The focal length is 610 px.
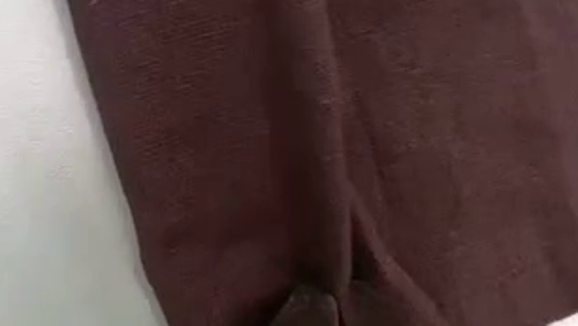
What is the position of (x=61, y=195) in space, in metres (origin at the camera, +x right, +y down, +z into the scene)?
(-0.041, 0.006, 0.108)

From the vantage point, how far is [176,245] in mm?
115

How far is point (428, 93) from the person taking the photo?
134mm

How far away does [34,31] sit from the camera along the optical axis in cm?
10.9

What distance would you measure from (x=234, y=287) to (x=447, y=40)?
0.071 metres

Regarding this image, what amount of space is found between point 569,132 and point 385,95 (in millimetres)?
51

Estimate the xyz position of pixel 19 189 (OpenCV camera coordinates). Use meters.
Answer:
(-0.047, 0.005, 0.105)

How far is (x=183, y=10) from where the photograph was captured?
0.390 feet

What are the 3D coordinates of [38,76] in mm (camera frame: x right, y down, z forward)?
(-45, -16, 109)

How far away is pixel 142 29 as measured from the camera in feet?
0.382

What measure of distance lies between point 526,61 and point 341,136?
0.172ft

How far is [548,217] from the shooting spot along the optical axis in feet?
0.478

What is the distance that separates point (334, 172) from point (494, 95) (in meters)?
0.046

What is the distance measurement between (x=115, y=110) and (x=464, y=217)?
0.078 m

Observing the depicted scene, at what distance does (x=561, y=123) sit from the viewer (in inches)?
5.83

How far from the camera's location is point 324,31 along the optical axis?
123 mm

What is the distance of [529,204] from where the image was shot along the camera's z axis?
144 millimetres
